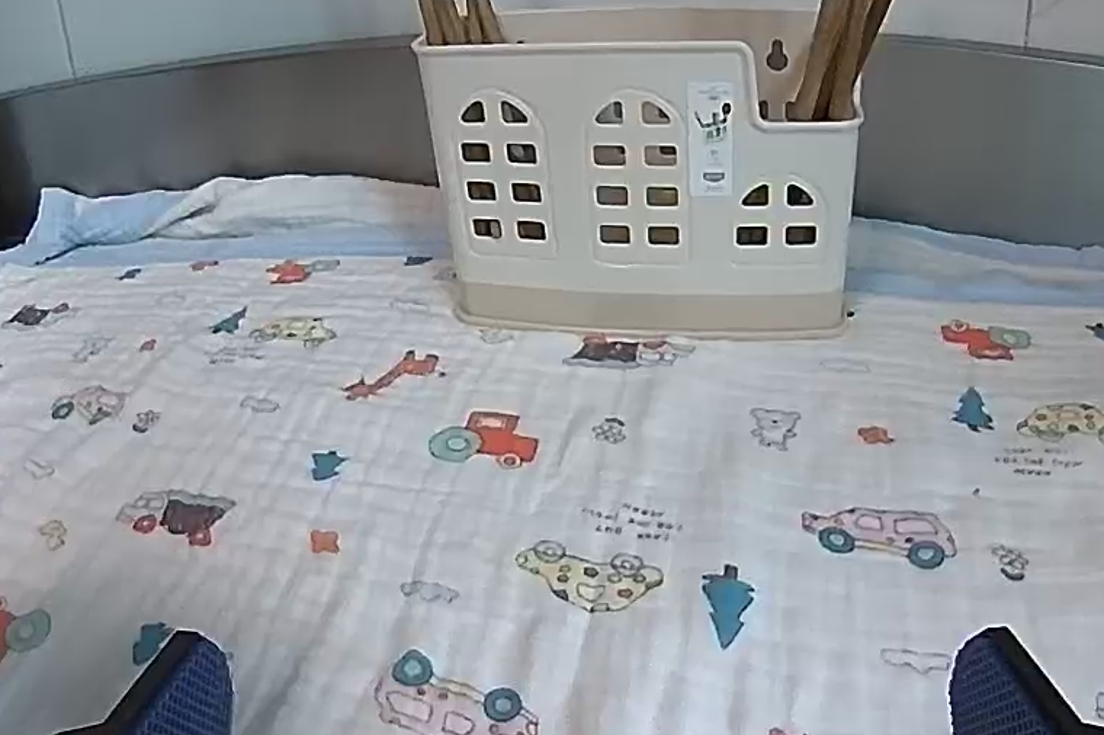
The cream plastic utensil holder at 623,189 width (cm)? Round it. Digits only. 19
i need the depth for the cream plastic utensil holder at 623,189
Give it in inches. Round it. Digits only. 15
